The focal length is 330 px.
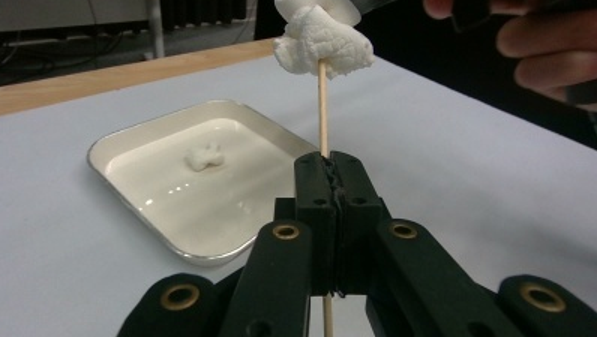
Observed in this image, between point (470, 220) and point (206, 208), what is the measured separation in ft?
0.712

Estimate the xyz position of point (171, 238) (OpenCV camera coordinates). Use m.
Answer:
(-0.083, 0.046, 0.212)

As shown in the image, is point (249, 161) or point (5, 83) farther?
point (5, 83)

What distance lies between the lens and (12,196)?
0.218 m

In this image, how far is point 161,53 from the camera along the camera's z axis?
1.641 m

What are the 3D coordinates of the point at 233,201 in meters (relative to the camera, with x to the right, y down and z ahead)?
(-0.050, 0.025, 0.247)

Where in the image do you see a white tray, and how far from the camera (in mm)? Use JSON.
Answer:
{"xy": [152, 123], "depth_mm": 280}

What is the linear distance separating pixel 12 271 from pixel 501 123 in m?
0.515

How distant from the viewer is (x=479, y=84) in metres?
0.687

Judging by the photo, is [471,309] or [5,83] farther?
[5,83]

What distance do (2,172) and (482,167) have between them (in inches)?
16.76

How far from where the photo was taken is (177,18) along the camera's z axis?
2.028 metres

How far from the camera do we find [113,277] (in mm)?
187

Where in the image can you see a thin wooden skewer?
(323, 110)

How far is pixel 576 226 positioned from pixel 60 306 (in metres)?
0.397

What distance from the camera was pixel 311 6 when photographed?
15.1 centimetres

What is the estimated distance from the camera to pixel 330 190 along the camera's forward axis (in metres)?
0.089

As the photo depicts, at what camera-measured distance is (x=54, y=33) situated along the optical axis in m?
1.671

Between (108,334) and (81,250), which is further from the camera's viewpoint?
(81,250)
